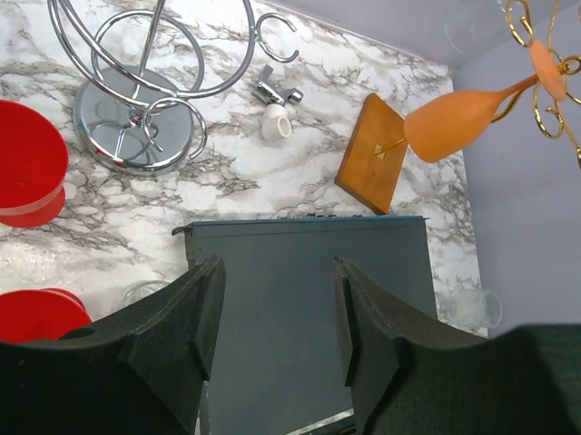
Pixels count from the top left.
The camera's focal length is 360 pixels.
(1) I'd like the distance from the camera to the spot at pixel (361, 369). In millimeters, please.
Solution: 99 mm
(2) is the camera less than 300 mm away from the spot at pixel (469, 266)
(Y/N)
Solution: N
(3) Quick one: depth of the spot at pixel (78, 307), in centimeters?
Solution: 27.1 cm
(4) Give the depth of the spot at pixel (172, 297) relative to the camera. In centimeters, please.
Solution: 9.9 cm
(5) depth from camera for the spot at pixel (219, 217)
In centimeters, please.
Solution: 51.3 cm
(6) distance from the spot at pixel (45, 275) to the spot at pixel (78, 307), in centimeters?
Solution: 16.9 cm
